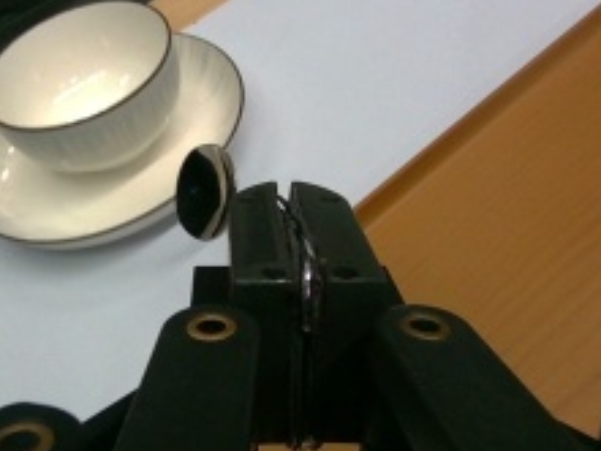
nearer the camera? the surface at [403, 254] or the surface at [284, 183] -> The surface at [403, 254].
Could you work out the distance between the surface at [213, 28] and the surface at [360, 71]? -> Roughly 128 mm.
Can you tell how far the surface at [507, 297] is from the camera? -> Roughly 273 mm.
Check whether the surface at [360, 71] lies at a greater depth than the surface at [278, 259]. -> Yes.
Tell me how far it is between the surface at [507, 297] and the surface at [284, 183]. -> Roughly 131 mm.
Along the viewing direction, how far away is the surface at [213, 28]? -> Roughly 442 mm.
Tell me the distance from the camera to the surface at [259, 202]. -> Roughly 116 mm.
